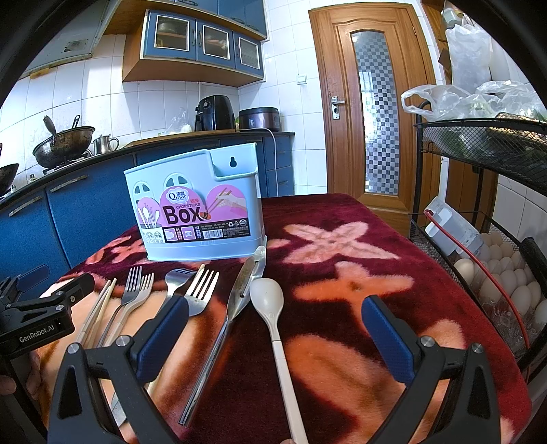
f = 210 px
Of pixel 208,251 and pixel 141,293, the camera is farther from pixel 208,251.
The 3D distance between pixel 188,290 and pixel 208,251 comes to 9.1 cm.
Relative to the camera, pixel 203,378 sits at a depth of 10.3 cm.
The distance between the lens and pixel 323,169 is 153.8 cm.
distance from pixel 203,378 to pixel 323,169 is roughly 161.8 cm
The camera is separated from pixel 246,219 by 25.4 cm.
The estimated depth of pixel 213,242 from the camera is 26.3 cm.
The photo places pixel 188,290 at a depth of 18.2 cm.
